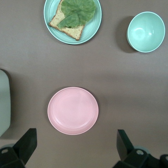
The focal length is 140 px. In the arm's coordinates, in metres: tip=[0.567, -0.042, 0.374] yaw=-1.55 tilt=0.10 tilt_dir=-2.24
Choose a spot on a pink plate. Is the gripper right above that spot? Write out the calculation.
Pink plate: at (73, 110)
Spot straight below the gripper: (75, 87)
Gap right in the picture ~ -0.014 m
Gap up in the picture ~ -0.098 m
Picture right, in the arm's axes = (cos(yaw), sin(yaw)) = (cos(-1.55), sin(-1.55)) = (0.021, -1.000)
Picture up, in the arm's axes = (-sin(yaw), cos(yaw)) = (1.000, 0.021)
Move = gap right * picture right + gap up * picture up = -0.014 * (0.021, -1.000) + (-0.098) * (1.000, 0.021) = (-0.098, 0.012) m
Goal = tip + move = (0.567, -0.042) + (-0.098, 0.012) = (0.469, -0.030) m
Distance to move = sqrt((-0.098)**2 + 0.012**2) = 0.099 m
Lined up (within 0.02 m)? 0.099 >= 0.02, so no
